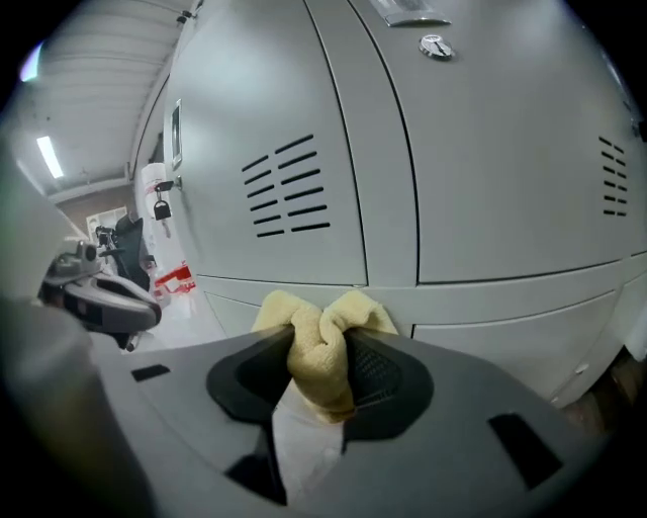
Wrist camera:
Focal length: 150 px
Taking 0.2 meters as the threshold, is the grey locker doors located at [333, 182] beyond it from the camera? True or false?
False

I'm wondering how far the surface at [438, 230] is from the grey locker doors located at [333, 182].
0.062 meters

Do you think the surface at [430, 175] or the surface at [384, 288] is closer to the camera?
The surface at [430, 175]

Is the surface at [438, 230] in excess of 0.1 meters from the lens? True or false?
False

